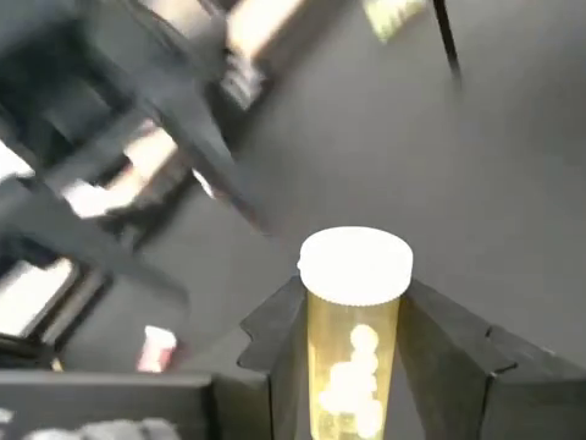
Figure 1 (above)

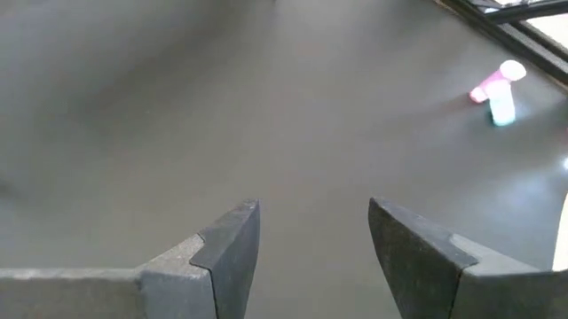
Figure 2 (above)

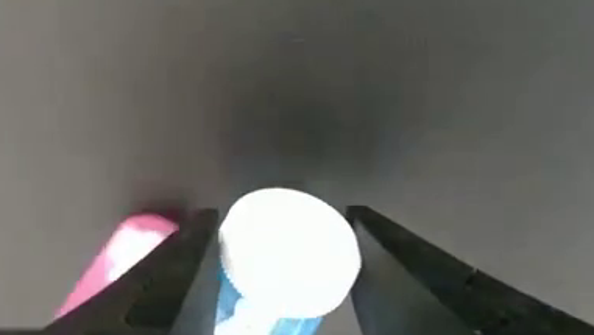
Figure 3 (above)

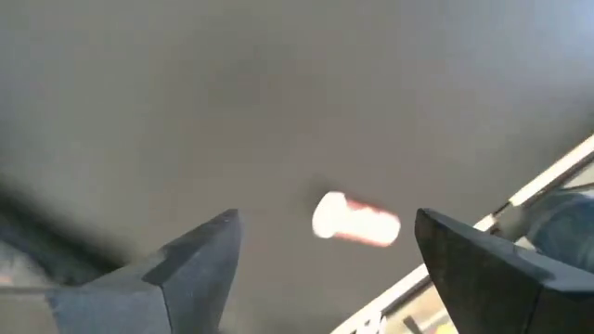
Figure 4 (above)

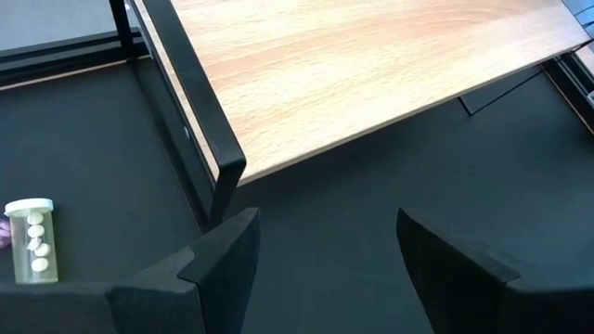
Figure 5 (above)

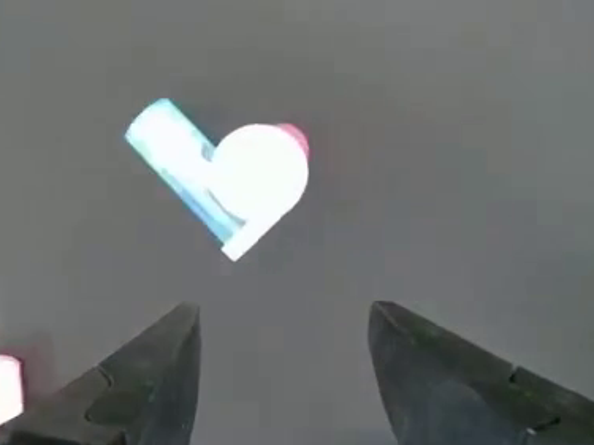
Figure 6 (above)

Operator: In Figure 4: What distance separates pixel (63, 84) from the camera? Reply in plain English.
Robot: It's about 15.3 centimetres away.
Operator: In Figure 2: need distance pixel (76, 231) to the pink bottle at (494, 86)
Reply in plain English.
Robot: I get 51.5 centimetres.
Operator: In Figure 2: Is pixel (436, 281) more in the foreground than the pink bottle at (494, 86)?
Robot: yes
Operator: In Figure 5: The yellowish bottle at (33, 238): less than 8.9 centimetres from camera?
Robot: no
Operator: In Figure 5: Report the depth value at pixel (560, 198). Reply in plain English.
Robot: 42.3 centimetres.
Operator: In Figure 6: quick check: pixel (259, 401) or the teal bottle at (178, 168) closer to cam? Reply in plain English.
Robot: the teal bottle at (178, 168)
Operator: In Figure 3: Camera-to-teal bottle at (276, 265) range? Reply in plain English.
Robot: I'd estimate 9.1 centimetres.
